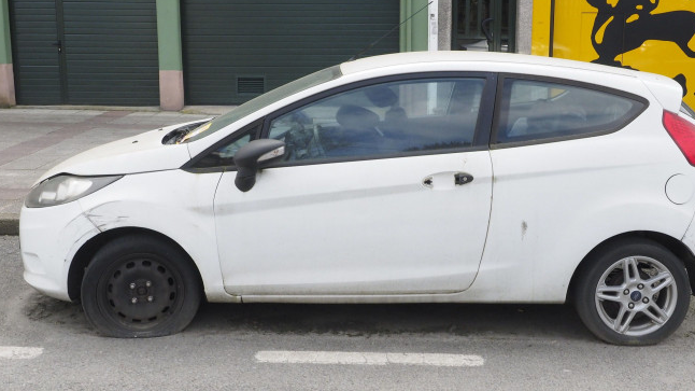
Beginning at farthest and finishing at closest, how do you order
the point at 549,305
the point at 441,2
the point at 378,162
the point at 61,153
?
the point at 441,2, the point at 61,153, the point at 549,305, the point at 378,162

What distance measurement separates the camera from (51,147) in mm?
10928

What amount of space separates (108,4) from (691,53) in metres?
9.36

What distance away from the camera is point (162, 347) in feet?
15.8

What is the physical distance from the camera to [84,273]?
495 centimetres

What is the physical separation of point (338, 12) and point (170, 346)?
10.3 m

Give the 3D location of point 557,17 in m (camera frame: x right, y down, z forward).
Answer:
(3.27, -2.76, 13.66)

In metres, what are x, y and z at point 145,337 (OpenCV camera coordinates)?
(-1.11, 0.78, 4.92)

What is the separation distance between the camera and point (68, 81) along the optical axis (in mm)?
14934

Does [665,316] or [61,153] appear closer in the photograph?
[665,316]

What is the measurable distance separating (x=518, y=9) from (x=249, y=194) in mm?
9939

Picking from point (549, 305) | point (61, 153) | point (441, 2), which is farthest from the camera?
point (441, 2)

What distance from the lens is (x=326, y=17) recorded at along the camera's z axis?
14414mm

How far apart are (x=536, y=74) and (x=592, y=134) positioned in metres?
0.45

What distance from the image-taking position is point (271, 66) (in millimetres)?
14683

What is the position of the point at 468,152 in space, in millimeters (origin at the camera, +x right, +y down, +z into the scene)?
(644, -229, 4691)

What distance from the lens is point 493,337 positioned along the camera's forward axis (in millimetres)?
5011

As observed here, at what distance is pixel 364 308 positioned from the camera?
550 centimetres

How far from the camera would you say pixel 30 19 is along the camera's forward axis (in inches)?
579

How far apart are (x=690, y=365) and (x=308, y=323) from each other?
6.99 feet

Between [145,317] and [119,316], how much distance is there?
139 mm

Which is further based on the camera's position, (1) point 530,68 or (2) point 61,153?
(2) point 61,153
